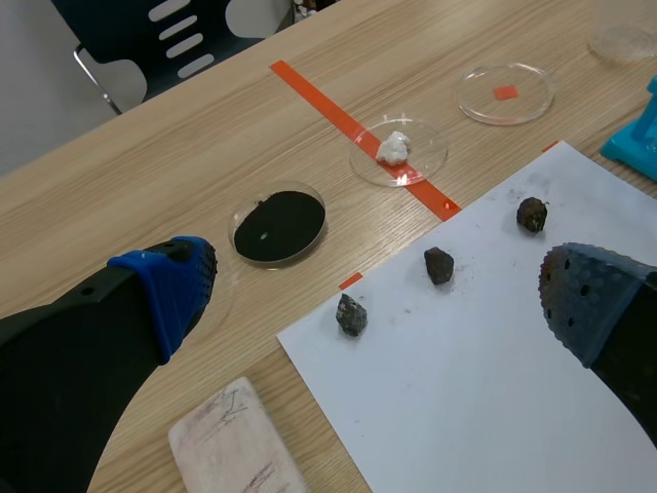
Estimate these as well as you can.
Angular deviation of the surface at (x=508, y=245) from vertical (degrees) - 90 degrees
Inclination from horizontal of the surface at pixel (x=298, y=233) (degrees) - 2 degrees
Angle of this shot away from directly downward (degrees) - 36 degrees
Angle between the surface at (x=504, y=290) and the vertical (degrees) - 90 degrees
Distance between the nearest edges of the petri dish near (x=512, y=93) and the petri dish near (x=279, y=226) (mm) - 169 mm
